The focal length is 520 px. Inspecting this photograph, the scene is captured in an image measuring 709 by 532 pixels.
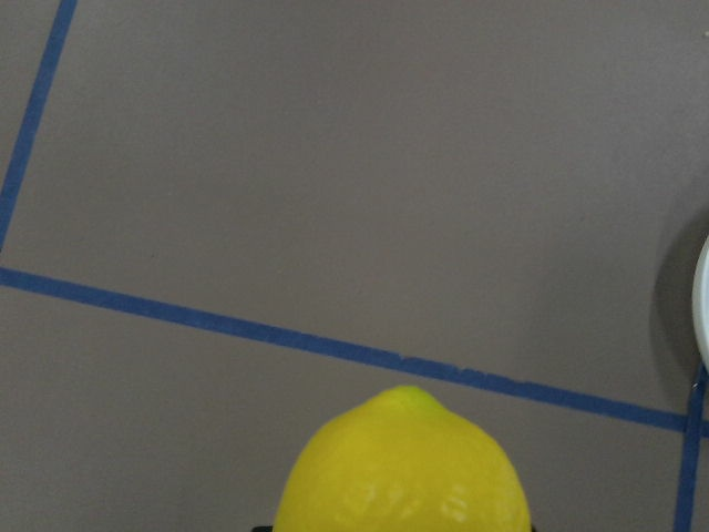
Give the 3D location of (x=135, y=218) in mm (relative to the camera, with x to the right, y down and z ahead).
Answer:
(-125, -29, 295)

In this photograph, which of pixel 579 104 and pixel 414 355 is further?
pixel 579 104

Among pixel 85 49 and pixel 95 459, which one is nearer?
pixel 95 459

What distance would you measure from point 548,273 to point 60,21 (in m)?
0.327

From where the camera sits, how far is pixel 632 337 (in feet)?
0.963

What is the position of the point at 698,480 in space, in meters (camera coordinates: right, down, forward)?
(0.191, 0.118, 0.285)

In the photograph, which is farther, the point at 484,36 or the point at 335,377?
the point at 484,36

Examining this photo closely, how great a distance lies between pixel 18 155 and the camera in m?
0.298

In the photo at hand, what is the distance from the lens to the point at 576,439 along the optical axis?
28.6 centimetres

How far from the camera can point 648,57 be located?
31.5 centimetres

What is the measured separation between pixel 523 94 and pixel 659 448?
21.8 cm

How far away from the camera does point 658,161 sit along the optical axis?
0.307 meters

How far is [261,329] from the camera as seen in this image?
28.9 cm

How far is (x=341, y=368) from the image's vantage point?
287mm

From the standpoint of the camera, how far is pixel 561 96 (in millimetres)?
310

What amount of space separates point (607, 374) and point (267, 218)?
0.212 metres

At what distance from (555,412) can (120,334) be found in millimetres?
246

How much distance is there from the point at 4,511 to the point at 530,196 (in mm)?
338

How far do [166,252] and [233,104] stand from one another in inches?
3.74

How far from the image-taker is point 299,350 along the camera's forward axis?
28.8 centimetres

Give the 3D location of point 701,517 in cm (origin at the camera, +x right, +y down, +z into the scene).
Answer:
(19.2, 13.7, 28.3)
